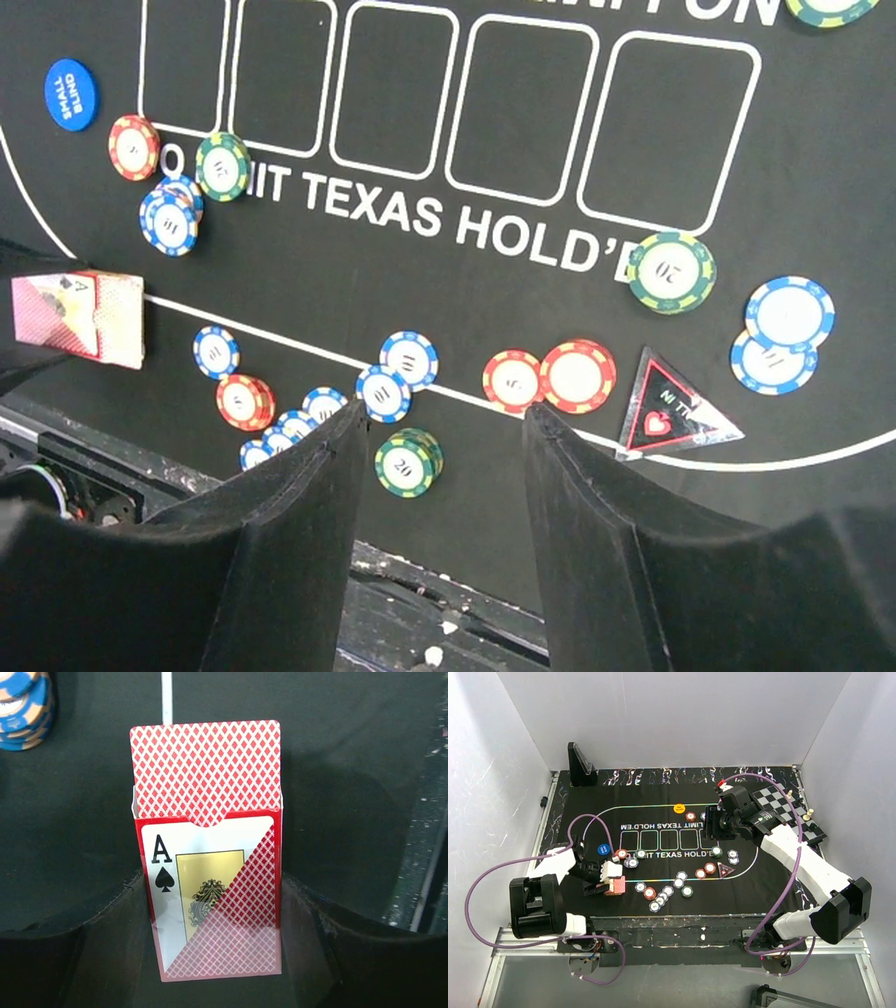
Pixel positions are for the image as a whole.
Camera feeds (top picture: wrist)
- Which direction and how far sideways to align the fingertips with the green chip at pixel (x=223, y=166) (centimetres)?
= 14.7 left
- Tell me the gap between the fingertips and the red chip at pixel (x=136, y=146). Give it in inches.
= 13.7
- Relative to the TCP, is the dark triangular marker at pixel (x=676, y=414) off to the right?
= Yes
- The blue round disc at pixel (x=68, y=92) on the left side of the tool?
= Yes
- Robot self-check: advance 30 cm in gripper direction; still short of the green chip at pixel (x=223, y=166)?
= No
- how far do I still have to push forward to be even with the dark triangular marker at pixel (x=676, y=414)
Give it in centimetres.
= 8.4
